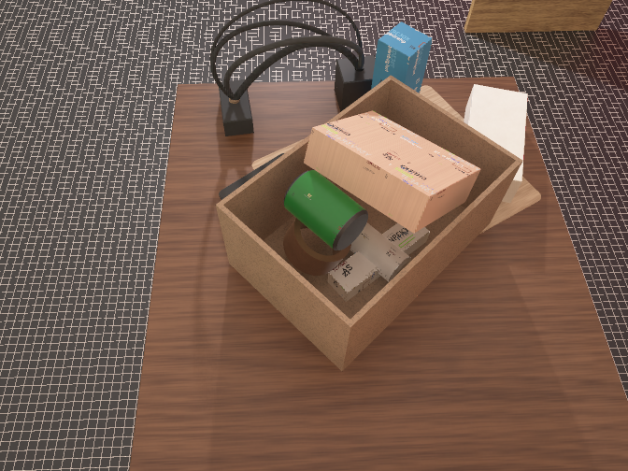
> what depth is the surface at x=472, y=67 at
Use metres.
roughly 2.532 m
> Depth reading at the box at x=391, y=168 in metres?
roughly 0.740 m
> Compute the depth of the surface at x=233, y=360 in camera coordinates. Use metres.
roughly 0.820 m
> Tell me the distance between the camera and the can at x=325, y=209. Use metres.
roughly 0.765 m
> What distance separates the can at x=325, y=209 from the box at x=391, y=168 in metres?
roughly 0.107 m
